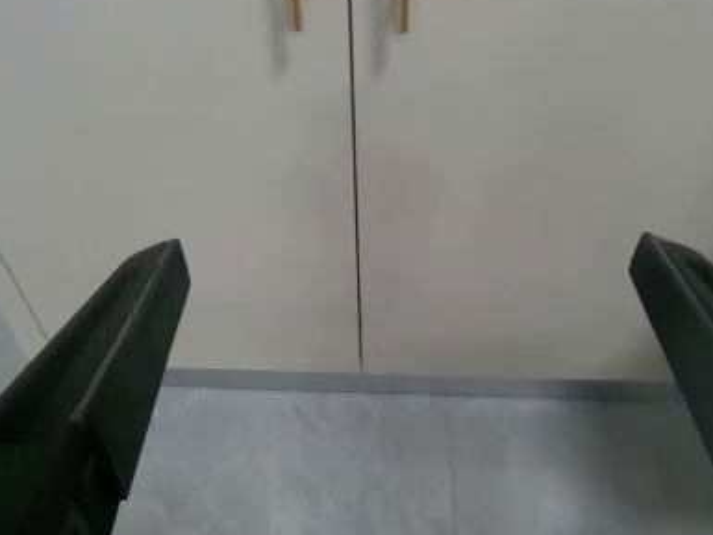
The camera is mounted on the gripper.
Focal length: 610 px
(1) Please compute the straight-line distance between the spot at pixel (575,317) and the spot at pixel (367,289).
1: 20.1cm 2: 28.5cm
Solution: 1
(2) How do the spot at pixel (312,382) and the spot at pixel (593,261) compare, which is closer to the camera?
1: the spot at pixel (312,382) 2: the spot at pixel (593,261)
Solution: 2
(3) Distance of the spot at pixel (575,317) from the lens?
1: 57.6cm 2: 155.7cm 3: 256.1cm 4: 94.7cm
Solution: 1
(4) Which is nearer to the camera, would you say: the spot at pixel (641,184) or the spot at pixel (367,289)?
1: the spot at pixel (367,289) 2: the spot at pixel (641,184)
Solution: 2
